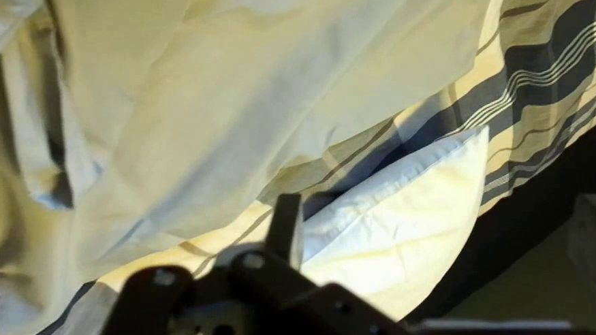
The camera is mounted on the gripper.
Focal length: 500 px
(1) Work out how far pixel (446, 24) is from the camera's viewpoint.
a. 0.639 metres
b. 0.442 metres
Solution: b.
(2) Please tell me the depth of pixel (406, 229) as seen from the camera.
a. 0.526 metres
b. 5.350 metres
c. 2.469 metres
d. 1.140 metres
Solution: a.
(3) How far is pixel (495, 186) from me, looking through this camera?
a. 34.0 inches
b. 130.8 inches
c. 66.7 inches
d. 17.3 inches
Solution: a.
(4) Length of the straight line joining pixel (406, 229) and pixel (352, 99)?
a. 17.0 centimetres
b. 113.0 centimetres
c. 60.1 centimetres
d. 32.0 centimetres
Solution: a.
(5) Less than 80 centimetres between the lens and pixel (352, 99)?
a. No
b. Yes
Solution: b.
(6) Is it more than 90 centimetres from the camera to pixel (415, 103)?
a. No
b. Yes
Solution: a.
